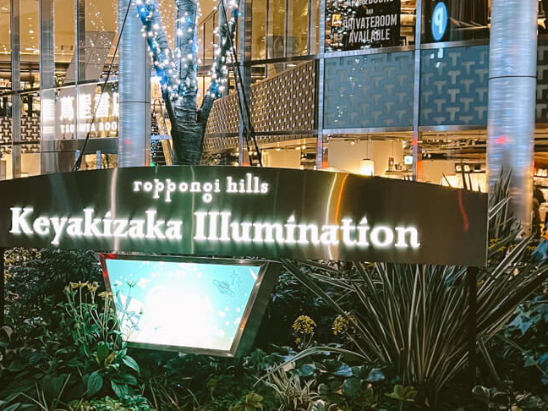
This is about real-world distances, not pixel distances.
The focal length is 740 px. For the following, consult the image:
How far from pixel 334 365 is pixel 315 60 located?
8.68 meters

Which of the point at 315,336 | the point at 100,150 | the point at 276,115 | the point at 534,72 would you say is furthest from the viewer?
the point at 100,150

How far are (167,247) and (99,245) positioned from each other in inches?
18.1

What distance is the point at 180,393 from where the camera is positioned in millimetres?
4436

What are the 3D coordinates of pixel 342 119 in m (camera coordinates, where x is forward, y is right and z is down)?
(12.42, 1.08, -1.40)

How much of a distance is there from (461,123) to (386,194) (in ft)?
25.5

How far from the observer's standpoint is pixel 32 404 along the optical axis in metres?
3.96

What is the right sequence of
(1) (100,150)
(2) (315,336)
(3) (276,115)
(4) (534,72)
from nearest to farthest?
(2) (315,336)
(4) (534,72)
(3) (276,115)
(1) (100,150)

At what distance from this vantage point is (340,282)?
4.84 metres

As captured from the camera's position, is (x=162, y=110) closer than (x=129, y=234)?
No

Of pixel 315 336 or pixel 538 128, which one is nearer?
pixel 315 336

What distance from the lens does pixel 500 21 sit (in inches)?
410

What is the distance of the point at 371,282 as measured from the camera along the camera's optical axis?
465 cm

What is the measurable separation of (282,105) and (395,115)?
2.20 m

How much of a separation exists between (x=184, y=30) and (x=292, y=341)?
11.2ft

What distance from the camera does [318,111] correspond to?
12.6 m

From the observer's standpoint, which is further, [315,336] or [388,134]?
[388,134]

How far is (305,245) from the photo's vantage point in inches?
166

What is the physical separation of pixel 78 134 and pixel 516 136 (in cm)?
981

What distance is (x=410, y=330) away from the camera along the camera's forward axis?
4273 mm

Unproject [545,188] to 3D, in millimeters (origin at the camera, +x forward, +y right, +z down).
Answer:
(11424, 3914, -243)

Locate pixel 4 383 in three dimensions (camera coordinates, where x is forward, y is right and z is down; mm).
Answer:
(4296, -1637, 1085)

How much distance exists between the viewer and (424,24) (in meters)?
11.8
